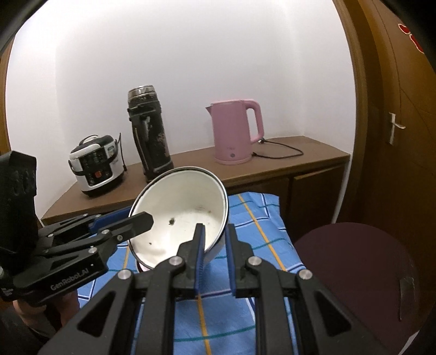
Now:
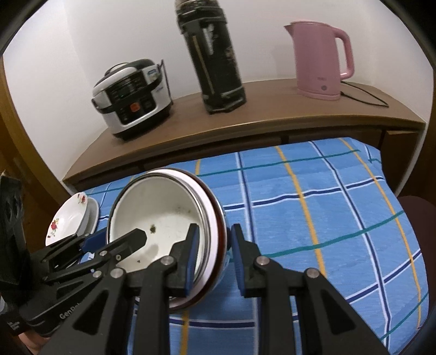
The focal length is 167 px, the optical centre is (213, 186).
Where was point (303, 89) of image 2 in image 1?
[218, 158]
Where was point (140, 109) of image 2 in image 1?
[101, 175]
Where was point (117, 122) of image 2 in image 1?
[86, 183]
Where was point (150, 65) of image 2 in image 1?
[110, 141]
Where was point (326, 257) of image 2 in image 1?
hidden
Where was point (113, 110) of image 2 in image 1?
[83, 174]
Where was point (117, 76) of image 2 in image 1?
[87, 150]
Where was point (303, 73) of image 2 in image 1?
[217, 145]
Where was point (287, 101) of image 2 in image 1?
hidden
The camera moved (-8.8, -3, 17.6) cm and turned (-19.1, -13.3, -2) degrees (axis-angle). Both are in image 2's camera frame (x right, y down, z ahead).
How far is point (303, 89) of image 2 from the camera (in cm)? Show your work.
In image 1: (218, 158)
Lens distortion: too large to triangulate
Depth ≈ 36.0 cm
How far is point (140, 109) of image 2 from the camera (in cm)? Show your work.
In image 1: (101, 175)
Lens distortion: too large to triangulate
Depth ≈ 36.5 cm
